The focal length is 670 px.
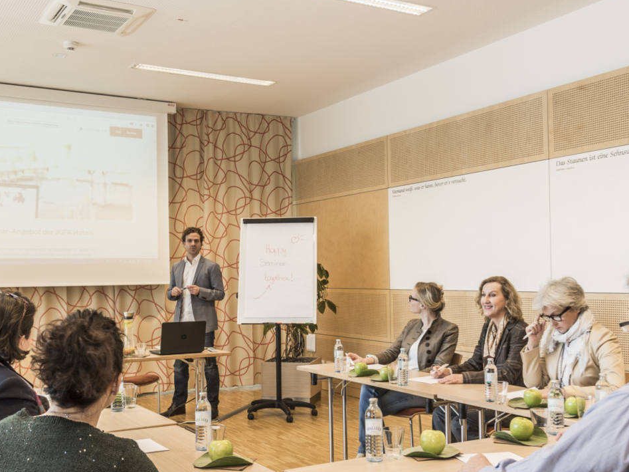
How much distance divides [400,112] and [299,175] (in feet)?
6.30

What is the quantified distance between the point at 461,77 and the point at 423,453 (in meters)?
4.45

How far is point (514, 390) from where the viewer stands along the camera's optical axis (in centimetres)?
368

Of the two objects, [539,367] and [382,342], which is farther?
[382,342]

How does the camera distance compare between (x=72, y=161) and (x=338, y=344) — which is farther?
(x=72, y=161)

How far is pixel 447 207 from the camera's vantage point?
610cm

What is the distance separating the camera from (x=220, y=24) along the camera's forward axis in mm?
5086

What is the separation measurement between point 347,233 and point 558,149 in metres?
2.72

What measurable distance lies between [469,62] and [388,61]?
0.70 m

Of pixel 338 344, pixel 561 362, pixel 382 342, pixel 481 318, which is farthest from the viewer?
pixel 382 342

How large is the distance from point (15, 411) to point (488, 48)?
4.99 m

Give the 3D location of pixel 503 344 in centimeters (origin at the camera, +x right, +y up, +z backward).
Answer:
(117, -68, -425)

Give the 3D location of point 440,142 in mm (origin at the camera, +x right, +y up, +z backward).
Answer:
(1126, 833, -6180)

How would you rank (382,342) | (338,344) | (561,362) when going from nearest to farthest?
(561,362) → (338,344) → (382,342)

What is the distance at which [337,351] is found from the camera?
4.38m

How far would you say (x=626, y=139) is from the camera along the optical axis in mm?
4762

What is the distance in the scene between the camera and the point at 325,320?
7719 millimetres

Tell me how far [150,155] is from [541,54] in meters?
3.91

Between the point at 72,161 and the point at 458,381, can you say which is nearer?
the point at 458,381

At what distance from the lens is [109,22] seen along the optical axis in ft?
16.0

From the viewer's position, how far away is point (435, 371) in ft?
13.0

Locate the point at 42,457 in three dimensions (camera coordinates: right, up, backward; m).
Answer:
(-0.53, -0.43, -1.24)

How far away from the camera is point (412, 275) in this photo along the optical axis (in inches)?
254
